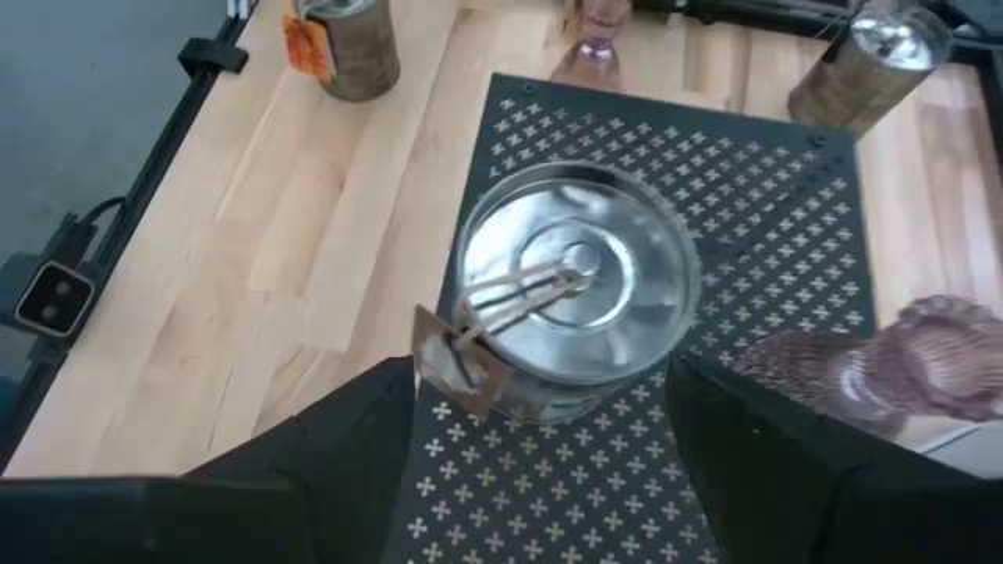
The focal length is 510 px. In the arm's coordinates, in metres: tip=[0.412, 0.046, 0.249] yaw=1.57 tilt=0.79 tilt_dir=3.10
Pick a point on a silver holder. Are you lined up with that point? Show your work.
Silver holder: at (580, 298)
Spot straight below the gripper: (512, 446)
Offset right in the image ≈ 0.017 m
Offset up in the image ≈ 0.033 m
Image right, in the arm's axes = (cos(yaw), sin(yaw)) = (cos(1.57), sin(1.57)) = (0.001, 1.000)
Image up, in the arm's axes = (-sin(yaw), cos(yaw)) = (-1.000, 0.001)
Move = offset right × image right + offset up × image up = 0.017 × (0.001, 1.000) + 0.033 × (-1.000, 0.001) = (-0.033, 0.017) m
Target = tip + move = (0.412, 0.046) + (-0.033, 0.017) = (0.379, 0.063) m
Length of the move = √((-0.033)² + 0.017²) = 0.037 m
Lined up (within 0.02 m)? 0.037 ≥ 0.02, so no
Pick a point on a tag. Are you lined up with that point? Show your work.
Tag: at (452, 364)
Spot straight below the gripper: (512, 446)
Offset right in the image ≈ -0.023 m
Offset up in the image ≈ 0.018 m
Image right, in the arm's axes = (cos(yaw), sin(yaw)) = (cos(1.57), sin(1.57)) = (0.001, 1.000)
Image up, in the arm's axes = (-sin(yaw), cos(yaw)) = (-1.000, 0.001)
Move = offset right × image right + offset up × image up = -0.023 × (0.001, 1.000) + 0.018 × (-1.000, 0.001) = (-0.018, -0.023) m
Target = tip + move = (0.412, 0.046) + (-0.018, -0.023) = (0.394, 0.023) m
Length of the move = √((-0.018)² + (-0.023)²) = 0.029 m
Lined up (within 0.02 m)? 0.029 ≥ 0.02, so no
